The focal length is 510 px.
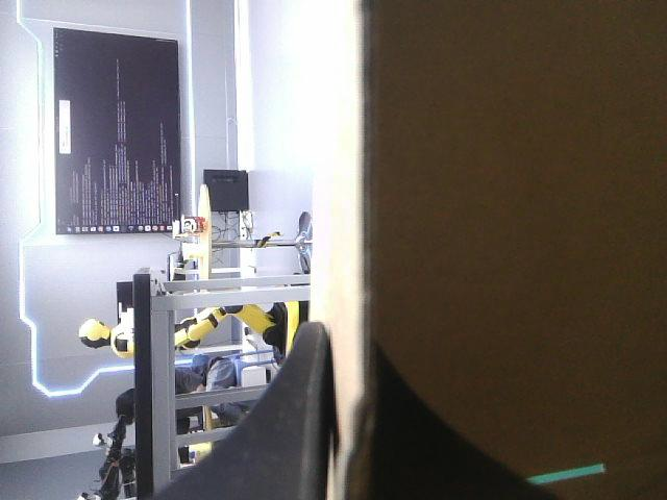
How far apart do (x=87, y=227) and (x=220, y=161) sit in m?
1.30

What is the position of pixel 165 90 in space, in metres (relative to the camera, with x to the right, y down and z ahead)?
(-1.468, -1.203, 4.634)

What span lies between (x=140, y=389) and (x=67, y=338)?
143.01 inches

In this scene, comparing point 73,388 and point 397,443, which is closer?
point 397,443

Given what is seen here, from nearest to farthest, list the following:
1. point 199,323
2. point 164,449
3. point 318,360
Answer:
point 318,360
point 164,449
point 199,323

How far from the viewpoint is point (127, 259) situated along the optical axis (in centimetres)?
470.6

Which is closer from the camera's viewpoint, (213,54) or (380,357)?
(380,357)

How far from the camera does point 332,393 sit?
0.10m

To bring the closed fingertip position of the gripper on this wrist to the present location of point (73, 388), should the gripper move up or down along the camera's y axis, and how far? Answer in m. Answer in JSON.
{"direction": "down", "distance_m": 1.439}

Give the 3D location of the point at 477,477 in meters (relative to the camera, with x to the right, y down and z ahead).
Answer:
(0.017, 0.030, 0.060)

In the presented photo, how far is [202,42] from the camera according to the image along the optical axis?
184.37 inches

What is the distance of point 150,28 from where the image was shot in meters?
4.58

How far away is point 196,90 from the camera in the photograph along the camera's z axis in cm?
471.8

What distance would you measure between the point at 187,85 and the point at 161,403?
12.215 feet

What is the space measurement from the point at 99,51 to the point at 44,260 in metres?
1.88

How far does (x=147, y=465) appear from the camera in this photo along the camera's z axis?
1.52 m

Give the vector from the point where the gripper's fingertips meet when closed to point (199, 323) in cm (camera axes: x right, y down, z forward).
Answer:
(-89.1, 64.9, 342.0)

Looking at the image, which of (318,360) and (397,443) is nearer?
(397,443)

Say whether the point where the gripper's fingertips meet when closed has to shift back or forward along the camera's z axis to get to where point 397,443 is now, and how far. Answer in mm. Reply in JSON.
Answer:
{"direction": "back", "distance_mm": 50}

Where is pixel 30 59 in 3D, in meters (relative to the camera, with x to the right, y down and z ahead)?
(-2.520, -1.391, 4.396)

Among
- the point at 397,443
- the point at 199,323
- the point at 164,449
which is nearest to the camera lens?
the point at 397,443

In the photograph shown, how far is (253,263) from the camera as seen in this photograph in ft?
16.23

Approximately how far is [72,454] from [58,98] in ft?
10.30

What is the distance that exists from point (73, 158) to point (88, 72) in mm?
753

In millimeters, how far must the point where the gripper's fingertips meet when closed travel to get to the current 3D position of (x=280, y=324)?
3426

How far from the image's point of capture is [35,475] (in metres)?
4.33

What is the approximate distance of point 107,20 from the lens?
4.49m
